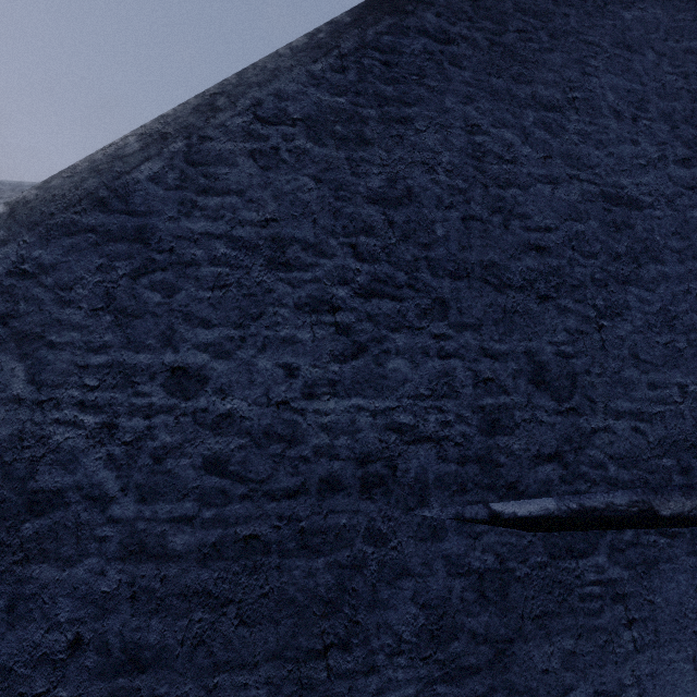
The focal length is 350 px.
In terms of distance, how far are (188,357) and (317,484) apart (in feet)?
3.39

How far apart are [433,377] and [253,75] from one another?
243 cm

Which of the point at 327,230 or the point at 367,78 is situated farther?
the point at 367,78

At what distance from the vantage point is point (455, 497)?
6.97 ft

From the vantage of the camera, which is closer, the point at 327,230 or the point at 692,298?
the point at 327,230

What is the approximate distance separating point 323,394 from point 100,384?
1218 mm

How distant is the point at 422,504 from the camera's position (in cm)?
208

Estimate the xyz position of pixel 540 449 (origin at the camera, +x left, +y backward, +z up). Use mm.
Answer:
(-1251, -2268, -655)

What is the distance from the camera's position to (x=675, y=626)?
2.22 metres

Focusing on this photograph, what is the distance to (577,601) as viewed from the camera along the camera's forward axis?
214 centimetres

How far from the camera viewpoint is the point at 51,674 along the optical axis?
166cm

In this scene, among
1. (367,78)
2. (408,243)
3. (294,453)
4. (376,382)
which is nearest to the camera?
(294,453)

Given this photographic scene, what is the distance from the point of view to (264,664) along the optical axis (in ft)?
5.94

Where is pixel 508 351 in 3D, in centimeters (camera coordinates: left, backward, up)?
(-107, -234, -2)

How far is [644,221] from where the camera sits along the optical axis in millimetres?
2730

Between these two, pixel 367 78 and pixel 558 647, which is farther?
pixel 367 78

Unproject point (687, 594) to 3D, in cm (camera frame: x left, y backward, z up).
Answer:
(-221, -228, -160)

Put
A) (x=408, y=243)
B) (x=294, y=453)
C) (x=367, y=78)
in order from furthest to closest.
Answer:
(x=367, y=78) > (x=408, y=243) > (x=294, y=453)

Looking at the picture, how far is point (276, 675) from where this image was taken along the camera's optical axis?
5.94ft

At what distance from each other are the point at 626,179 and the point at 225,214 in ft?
10.1

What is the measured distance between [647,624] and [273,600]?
2.34 m

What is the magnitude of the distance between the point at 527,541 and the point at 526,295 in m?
1.60

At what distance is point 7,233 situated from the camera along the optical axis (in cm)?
195
